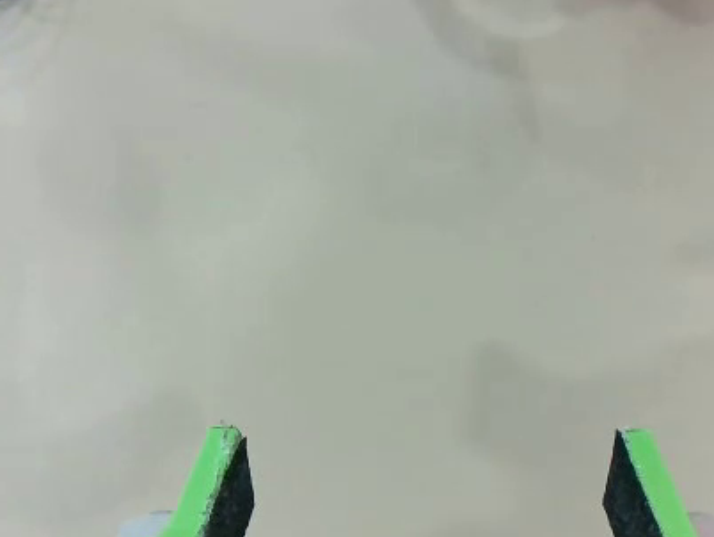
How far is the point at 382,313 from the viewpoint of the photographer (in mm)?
295

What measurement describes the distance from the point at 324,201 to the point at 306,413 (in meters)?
0.099

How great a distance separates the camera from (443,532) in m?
0.286

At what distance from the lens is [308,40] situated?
0.306 m

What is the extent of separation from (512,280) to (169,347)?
0.542 ft

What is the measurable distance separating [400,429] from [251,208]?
0.408ft

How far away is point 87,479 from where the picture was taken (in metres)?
0.296

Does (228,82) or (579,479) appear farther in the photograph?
(228,82)

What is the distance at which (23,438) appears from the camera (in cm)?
29.9

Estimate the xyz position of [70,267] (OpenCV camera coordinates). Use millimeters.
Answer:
(-145, -1, 304)

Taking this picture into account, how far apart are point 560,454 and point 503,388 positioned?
0.043 meters

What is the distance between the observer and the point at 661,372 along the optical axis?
0.937 feet

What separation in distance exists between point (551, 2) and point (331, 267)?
0.175 meters

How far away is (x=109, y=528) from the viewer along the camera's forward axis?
29.4cm

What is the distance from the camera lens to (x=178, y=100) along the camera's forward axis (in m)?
0.307

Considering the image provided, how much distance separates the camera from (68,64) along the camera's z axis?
312 mm

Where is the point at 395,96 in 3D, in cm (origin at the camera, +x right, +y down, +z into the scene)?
(1.8, -8.2, 30.2)

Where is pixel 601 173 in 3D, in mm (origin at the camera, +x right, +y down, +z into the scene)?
(118, -47, 294)

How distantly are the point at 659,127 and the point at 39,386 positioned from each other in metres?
0.342
